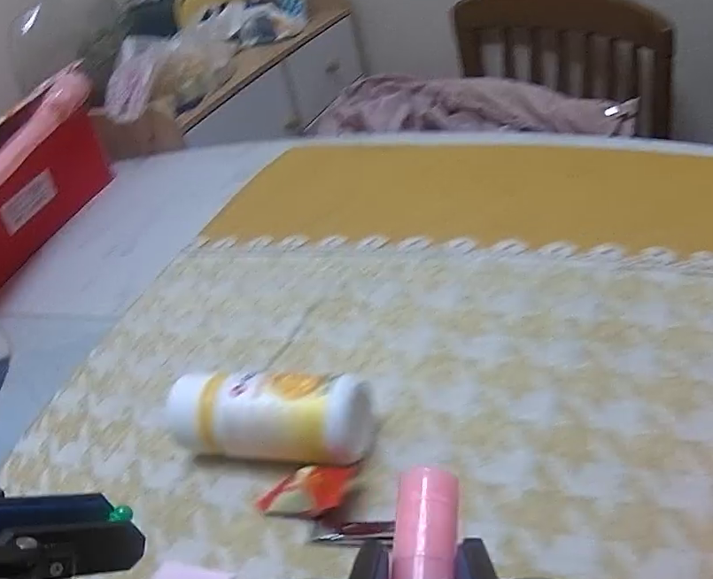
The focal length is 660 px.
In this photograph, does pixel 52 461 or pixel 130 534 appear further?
pixel 52 461

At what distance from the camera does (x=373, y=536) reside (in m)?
0.29

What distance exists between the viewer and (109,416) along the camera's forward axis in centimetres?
41.9

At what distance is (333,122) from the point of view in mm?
1084

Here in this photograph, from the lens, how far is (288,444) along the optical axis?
0.32 meters

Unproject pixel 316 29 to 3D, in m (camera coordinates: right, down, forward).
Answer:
(-0.079, -0.473, 1.132)

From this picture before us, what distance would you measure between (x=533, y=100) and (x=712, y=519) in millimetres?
869

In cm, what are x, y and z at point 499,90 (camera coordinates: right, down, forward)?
(23.1, -34.0, 105.9)

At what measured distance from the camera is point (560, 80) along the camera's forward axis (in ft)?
3.77

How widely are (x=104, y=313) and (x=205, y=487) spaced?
24.8 cm

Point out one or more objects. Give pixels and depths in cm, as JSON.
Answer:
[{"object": "pink tube", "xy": [426, 577], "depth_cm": 12.8}, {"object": "red snack packet", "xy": [306, 493], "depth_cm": 30.2}]

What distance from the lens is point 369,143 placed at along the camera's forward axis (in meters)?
0.66

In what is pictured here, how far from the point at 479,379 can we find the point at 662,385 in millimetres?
103

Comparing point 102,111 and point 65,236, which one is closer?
point 65,236

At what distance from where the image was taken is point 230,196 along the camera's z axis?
0.65 metres

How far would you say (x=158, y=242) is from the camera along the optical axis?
0.62 meters

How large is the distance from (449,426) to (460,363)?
0.161 feet

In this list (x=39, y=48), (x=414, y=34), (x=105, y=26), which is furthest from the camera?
(x=414, y=34)
